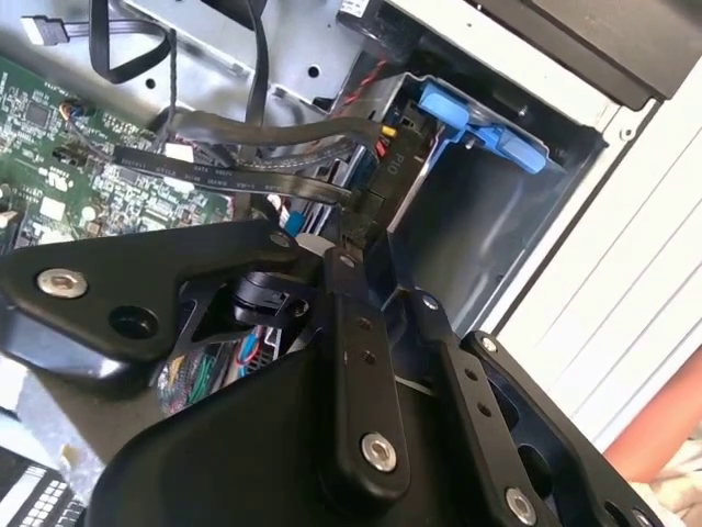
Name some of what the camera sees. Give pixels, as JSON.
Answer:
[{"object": "black wire connector", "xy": [378, 181]}]

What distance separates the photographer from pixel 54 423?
0.207 ft

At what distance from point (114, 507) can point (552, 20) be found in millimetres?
145

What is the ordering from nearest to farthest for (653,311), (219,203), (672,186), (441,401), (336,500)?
(336,500) < (441,401) < (219,203) < (672,186) < (653,311)

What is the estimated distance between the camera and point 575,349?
37.4 centimetres

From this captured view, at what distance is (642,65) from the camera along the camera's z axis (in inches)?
4.92

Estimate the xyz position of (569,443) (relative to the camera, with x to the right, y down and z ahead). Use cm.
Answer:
(4.5, 3.7, 8.9)

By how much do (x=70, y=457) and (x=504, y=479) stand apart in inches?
2.56

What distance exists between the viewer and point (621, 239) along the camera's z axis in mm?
338

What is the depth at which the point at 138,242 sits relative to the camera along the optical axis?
8.5 cm

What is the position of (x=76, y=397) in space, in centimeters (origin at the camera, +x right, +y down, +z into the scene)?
(-4.1, 2.0, 6.4)

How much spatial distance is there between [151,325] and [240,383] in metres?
0.018

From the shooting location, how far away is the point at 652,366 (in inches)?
15.42

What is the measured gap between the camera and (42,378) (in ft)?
0.209

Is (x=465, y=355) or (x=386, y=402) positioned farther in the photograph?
(x=465, y=355)

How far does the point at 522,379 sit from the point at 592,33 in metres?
0.098

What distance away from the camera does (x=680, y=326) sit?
1.237ft

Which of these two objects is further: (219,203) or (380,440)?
(219,203)
